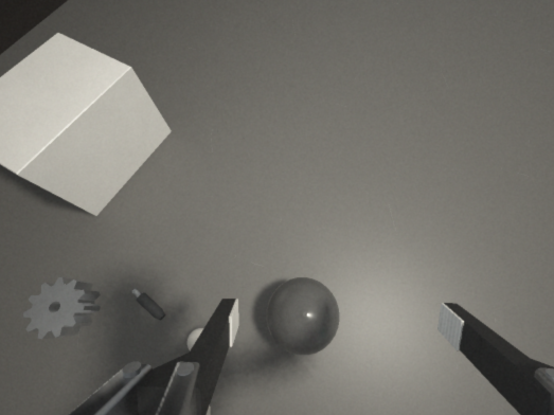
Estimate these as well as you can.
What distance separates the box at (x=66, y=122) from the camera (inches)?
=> 9.7
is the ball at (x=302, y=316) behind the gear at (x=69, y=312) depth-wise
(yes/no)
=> no
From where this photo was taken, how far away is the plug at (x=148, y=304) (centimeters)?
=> 26.7
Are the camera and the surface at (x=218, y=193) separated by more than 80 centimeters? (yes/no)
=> no
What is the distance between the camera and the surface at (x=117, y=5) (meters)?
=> 0.465
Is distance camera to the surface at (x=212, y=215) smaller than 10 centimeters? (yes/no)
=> no
